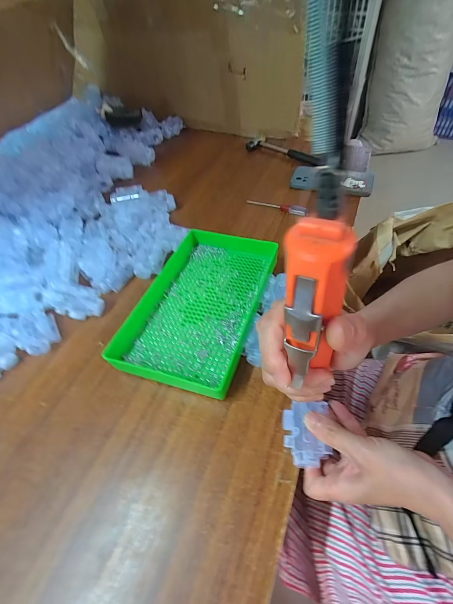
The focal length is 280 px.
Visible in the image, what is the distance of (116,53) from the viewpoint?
0.752 meters

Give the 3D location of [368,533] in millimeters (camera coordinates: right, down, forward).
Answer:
(165, 267, 292)

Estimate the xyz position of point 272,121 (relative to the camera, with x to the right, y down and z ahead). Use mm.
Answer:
(146, -520, 842)

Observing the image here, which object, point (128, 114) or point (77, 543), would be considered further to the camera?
point (128, 114)

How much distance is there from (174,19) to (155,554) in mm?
869

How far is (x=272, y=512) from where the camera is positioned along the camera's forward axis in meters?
0.249

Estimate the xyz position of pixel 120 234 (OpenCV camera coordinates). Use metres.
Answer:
(-0.169, -0.109, 0.502)

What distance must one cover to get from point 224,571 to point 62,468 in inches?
7.39

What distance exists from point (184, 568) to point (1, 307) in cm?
38.8

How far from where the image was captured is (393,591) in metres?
0.261

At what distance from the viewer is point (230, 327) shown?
370 millimetres

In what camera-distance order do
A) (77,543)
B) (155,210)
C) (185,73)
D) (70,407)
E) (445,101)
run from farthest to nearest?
(445,101)
(185,73)
(155,210)
(70,407)
(77,543)

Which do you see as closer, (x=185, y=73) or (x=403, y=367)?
(x=403, y=367)

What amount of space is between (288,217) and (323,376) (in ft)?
1.315

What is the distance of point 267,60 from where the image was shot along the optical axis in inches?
24.92

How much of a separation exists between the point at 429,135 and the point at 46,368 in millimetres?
2387

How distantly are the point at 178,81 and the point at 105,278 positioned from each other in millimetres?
596

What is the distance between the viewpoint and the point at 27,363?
0.395 meters

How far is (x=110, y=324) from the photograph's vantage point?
16.73 inches

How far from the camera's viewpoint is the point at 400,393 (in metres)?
0.356

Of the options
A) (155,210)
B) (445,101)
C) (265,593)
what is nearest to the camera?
(265,593)

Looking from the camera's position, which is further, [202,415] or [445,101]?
[445,101]

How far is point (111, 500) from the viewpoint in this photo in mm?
276
